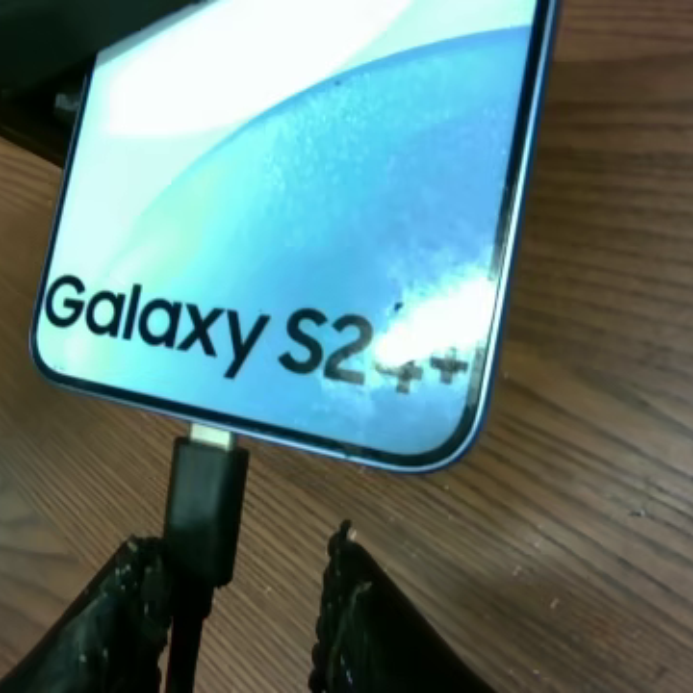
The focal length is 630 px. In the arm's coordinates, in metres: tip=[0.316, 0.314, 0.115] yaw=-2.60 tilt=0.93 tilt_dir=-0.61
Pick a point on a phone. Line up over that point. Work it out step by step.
Phone: pixel (274, 291)
Going straight down, the gripper lands at: (257, 573)
Offset right in the image ≈ 0.014 m
Offset up in the image ≈ 0.036 m
Image right, in the arm's axes = (cos(yaw), sin(yaw)) = (cos(-2.60), sin(-2.60)) = (-0.857, -0.516)
Image up, in the arm's axes = (-sin(yaw), cos(yaw)) = (0.516, -0.857)
Move = offset right × image right + offset up × image up = 0.014 × (-0.857, -0.516) + 0.036 × (0.516, -0.857) = (0.007, -0.038) m
Goal = tip + move = (0.316, 0.314) + (0.007, -0.038) = (0.323, 0.276) m
Distance to move = √(0.007² + (-0.038)²) = 0.039 m
Lined up before moving (within 0.02 m)? 0.039 ≥ 0.02, so no
